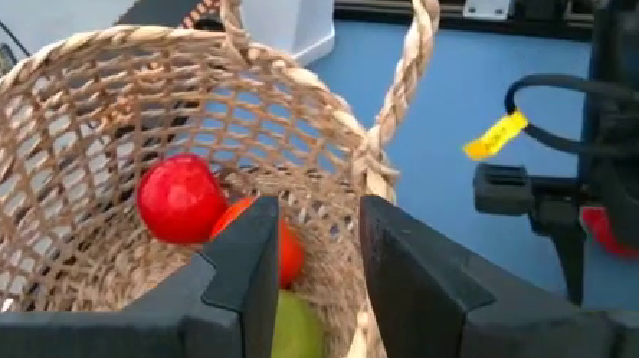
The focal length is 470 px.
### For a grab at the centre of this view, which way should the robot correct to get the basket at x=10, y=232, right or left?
Left.

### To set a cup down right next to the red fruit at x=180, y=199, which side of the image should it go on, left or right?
Left.

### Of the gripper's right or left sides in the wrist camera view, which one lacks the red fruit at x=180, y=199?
Right.

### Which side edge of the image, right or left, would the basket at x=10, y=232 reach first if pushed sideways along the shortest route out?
Left.

